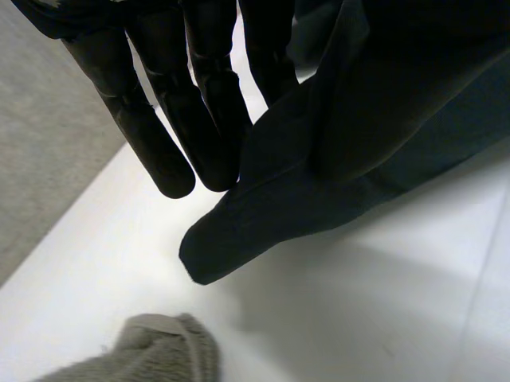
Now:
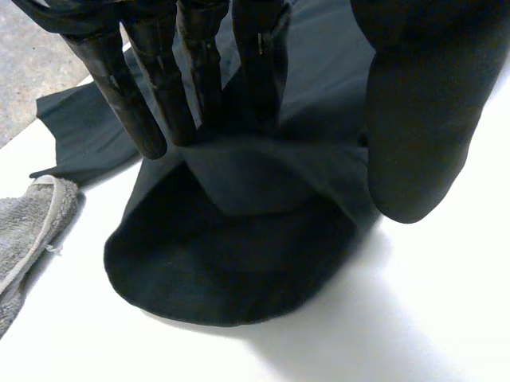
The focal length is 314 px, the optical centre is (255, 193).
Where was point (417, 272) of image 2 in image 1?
out of view
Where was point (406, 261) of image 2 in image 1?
out of view
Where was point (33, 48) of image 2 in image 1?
[64, 126]
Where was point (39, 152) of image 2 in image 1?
[90, 249]
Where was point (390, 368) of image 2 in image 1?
out of view
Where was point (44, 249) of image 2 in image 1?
out of view
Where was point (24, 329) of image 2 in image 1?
out of view
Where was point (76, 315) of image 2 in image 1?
out of view
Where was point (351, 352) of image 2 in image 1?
out of view
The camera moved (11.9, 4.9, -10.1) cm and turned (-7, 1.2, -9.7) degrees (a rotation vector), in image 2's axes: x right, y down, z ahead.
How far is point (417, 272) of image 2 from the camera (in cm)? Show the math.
Match in image 1: out of view, so can't triangulate
Depth ≈ 15.1 cm
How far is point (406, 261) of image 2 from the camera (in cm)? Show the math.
Match in image 1: out of view, so can't triangulate
Depth ≈ 15.5 cm
